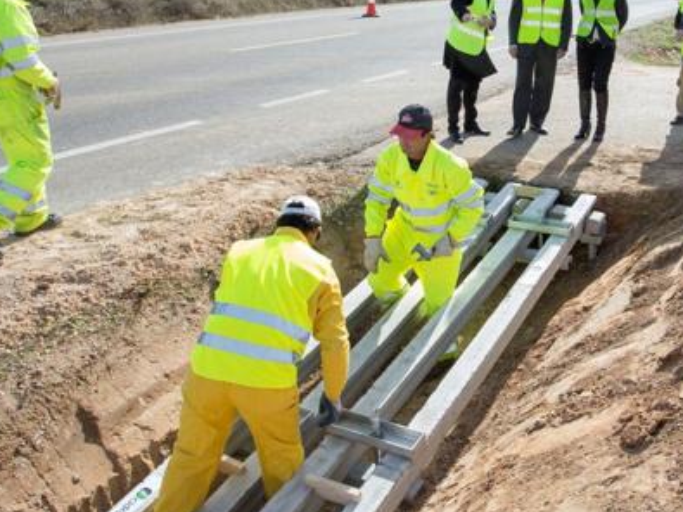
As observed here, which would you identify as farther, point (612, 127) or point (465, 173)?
point (612, 127)

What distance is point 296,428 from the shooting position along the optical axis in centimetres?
417

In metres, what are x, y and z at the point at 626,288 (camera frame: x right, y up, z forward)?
(1.93, -0.22, 5.59)

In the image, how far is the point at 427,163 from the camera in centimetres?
530

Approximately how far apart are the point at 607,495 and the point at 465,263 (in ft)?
11.7

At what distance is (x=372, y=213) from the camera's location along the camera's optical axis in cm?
558

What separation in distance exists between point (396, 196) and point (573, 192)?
2414 mm

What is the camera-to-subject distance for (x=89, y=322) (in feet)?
16.8

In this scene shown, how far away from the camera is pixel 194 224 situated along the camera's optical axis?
6227 millimetres

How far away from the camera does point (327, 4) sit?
25.0 m

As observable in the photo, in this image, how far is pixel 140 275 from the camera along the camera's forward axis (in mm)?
5566

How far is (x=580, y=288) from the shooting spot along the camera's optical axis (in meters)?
6.77

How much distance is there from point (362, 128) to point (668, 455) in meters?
6.14

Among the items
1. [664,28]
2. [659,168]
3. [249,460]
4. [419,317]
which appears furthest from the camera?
[664,28]

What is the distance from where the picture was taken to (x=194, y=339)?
18.2ft

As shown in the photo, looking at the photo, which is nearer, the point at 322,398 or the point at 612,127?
the point at 322,398

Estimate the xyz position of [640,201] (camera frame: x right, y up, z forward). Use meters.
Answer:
(2.55, 0.46, 7.01)

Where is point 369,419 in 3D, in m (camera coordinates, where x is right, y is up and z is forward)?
(0.16, -0.92, 4.68)

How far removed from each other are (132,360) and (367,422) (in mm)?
1539

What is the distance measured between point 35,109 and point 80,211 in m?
1.09

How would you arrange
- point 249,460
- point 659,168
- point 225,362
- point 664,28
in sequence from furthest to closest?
point 664,28, point 659,168, point 249,460, point 225,362

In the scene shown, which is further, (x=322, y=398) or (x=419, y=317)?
(x=419, y=317)

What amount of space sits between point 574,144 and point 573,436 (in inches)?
202
